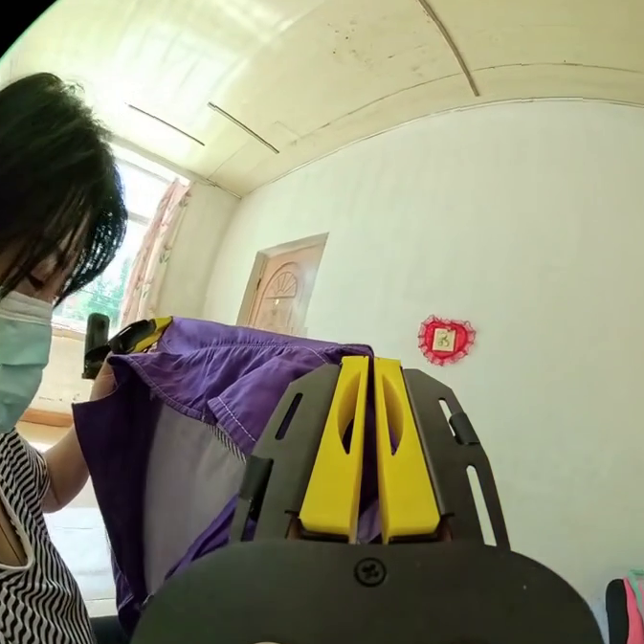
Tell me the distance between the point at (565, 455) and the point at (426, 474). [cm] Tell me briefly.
Around 108 centimeters, point to point.
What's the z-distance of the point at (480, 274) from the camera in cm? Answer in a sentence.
I'd estimate 105 centimeters.
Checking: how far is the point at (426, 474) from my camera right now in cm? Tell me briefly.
6 centimeters from the camera.
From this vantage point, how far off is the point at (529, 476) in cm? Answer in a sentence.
The camera is 67 centimeters from the point at (529, 476).
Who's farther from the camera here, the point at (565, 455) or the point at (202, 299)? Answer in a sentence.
My answer is the point at (202, 299).
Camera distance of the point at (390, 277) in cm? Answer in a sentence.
The point at (390, 277) sits about 138 centimeters away.
